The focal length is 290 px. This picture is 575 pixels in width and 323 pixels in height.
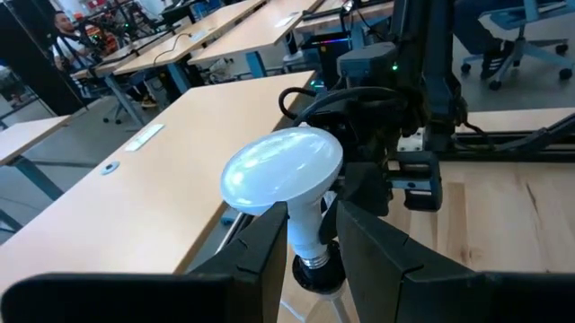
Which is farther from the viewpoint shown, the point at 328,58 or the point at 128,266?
the point at 328,58

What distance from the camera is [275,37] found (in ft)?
6.112

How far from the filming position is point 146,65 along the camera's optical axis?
226.2 cm

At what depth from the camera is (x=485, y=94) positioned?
2.059 m

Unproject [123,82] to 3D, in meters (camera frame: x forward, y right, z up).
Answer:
(3.129, -1.798, 0.875)

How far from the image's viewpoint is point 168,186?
876mm

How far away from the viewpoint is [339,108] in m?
0.267

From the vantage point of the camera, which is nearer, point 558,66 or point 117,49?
point 558,66

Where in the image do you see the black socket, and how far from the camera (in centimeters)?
[320, 275], 25.2 centimeters

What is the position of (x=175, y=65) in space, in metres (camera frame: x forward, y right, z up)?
(2.411, -0.947, 0.815)

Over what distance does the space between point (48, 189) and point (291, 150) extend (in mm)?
2582

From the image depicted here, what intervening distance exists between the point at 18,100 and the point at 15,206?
1.795 meters

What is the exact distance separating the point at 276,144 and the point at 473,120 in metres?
0.608

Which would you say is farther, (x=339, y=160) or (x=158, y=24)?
(x=158, y=24)

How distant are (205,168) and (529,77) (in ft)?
7.770

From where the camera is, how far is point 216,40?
2.380m

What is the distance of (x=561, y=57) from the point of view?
2.004 m

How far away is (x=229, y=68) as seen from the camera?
347.1 cm
